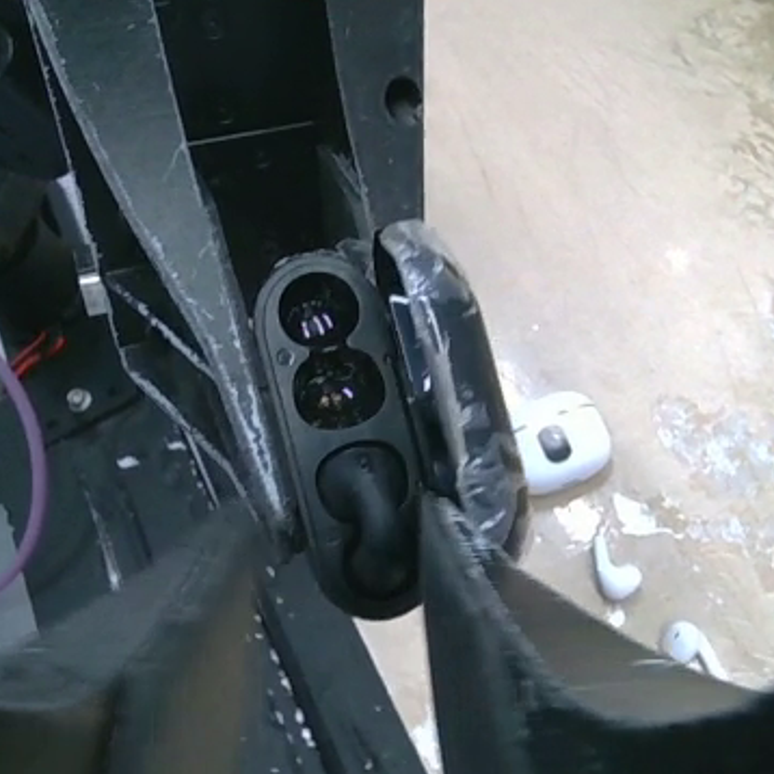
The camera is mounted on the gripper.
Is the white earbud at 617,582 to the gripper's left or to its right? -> right
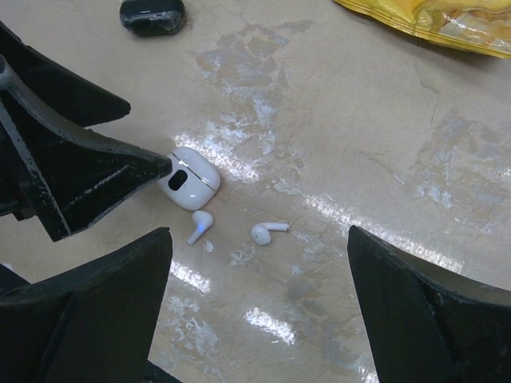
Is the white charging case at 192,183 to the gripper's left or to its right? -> left
